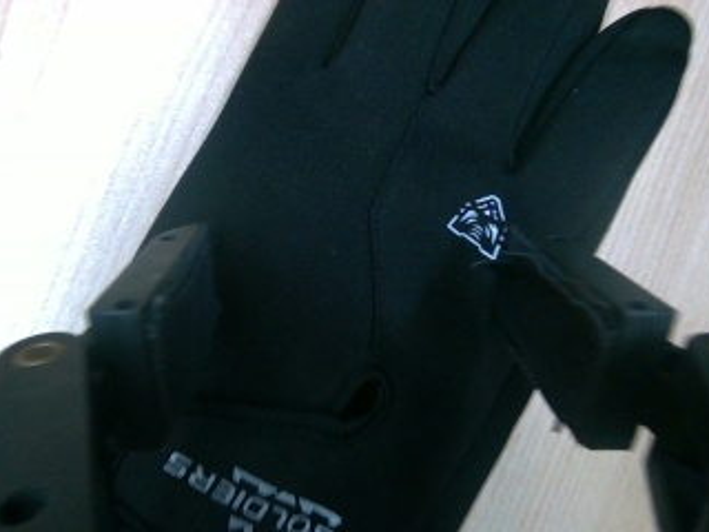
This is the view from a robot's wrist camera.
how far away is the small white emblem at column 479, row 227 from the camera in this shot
Roughly 11.2 cm from the viewpoint.
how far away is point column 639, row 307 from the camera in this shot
Roughly 7.1 cm from the viewpoint.
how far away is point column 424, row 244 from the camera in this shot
Roughly 11.0 cm from the viewpoint.
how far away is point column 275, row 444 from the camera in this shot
Roughly 9.8 cm from the viewpoint.
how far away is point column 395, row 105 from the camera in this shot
Roughly 11.6 cm from the viewpoint.
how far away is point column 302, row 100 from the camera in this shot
Roughly 11.5 cm from the viewpoint.
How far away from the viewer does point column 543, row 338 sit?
Looks like 8.6 cm.
